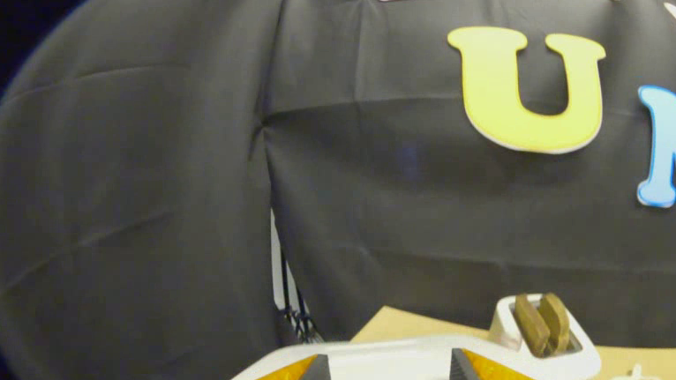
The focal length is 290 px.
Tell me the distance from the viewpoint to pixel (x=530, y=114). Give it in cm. That's 46.9 cm.
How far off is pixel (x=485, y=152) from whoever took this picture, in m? Roughly 0.542 m.
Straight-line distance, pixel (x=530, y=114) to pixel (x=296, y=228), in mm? Straight line: 747 mm.
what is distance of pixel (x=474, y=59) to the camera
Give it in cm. Around 51.6 cm.
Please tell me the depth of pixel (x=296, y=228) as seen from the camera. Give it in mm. The depth is 889 mm.
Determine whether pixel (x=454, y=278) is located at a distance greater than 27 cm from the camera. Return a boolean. True
